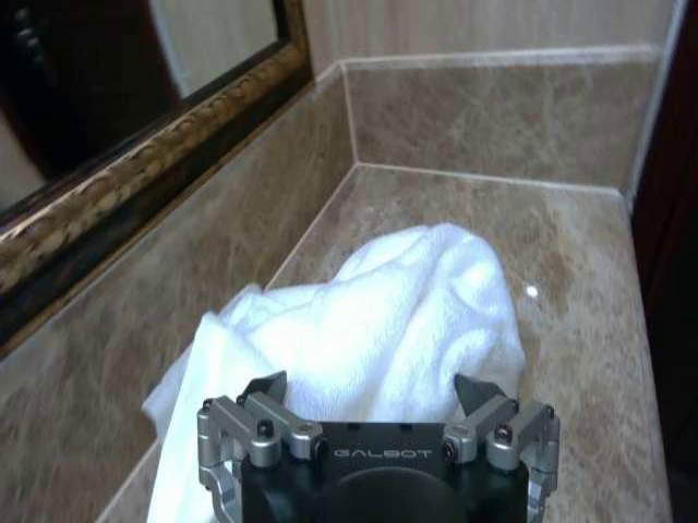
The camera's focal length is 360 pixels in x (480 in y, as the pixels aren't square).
Depth of the desk at 567,274 from the viewer? No need to be exact. Reply in plain English.
Answer:
Relative to the camera, the desk at 567,274 sits at a depth of 0.36 meters.
Depth of the spot at pixel 181,203 from the viewer? No need to be exact. Reply in plain English.
Answer:
Relative to the camera, the spot at pixel 181,203 sits at a depth of 0.30 meters.
Depth of the marble tabletop at 567,251 from the viewer? No need to be exact. Reply in plain English.
Answer:
Relative to the camera, the marble tabletop at 567,251 sits at a depth of 0.38 meters.
